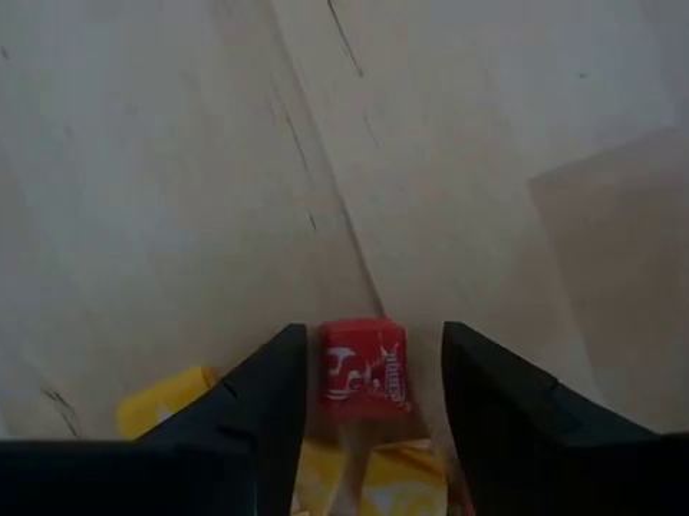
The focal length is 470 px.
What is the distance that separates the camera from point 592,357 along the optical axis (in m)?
0.119

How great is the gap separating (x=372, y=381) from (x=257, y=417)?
4.4 cm

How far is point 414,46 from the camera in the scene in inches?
4.52

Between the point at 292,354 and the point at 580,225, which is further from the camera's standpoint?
the point at 580,225

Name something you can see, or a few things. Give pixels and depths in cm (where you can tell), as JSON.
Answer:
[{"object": "yellow candy", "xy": [174, 406]}, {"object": "small red candy", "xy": [361, 367], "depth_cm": 10.1}]

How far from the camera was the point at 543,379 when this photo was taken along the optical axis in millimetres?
76

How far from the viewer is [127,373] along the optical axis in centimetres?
10.4

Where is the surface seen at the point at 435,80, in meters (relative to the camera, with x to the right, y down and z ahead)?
(0.022, -0.044, 0.115)

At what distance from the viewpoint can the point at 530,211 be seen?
118 mm

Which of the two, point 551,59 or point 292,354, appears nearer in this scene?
point 292,354

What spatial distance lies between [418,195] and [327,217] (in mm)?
23

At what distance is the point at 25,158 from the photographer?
0.103 metres

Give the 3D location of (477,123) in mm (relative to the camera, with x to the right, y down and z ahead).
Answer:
(33, -33, 117)

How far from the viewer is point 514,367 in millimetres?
80

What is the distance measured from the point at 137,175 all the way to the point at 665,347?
13.8 cm

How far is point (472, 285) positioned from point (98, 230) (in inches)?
3.55

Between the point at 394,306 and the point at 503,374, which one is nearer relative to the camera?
the point at 503,374

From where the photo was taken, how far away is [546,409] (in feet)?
0.215
